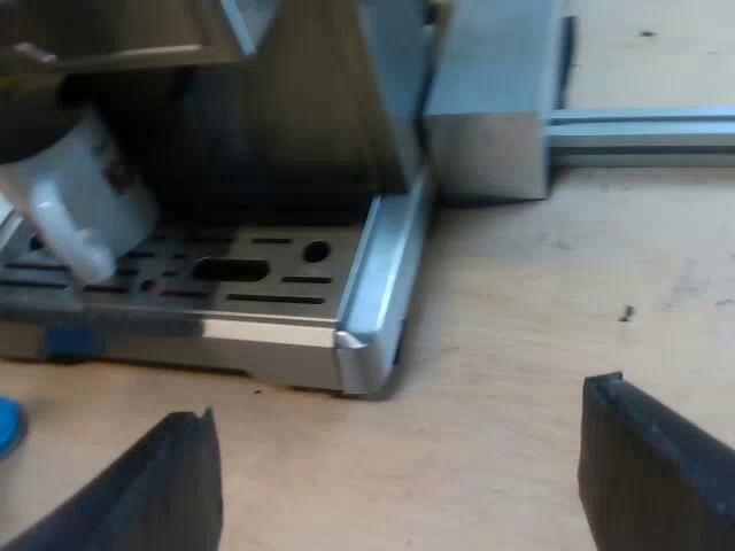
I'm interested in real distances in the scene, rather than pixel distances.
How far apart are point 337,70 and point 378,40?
0.031 metres

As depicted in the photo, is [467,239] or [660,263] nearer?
[660,263]

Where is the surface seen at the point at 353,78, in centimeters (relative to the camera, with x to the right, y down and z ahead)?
(-1.5, -12.2, 41.1)

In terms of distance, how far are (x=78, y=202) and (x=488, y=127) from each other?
0.874ft

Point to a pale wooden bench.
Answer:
(551, 287)

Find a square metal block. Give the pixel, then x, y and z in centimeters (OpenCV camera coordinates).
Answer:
(482, 115), at (6.9, -11.3, 46.0)

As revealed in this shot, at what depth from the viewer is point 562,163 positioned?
52.2 cm

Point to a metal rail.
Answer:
[643, 124]

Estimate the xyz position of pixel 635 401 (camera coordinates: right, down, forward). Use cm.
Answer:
(3.6, 1.6, 10.0)

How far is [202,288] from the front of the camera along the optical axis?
449 mm

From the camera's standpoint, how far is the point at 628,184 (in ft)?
1.645

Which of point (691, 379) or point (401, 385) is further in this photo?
point (401, 385)

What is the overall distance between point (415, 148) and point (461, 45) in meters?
0.098

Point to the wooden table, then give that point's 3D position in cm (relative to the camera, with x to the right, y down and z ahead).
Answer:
(517, 299), at (9.1, 0.7, 46.0)

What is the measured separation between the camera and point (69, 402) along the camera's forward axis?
48.8 centimetres

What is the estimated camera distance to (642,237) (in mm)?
469

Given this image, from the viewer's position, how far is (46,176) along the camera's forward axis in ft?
1.375

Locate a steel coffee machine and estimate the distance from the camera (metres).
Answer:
[287, 327], 0.414 metres

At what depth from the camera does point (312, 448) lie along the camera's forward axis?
0.423 m

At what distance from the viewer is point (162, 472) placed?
0.286 feet

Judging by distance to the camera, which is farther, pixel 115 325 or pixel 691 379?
pixel 115 325

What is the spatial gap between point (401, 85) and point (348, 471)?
0.244m
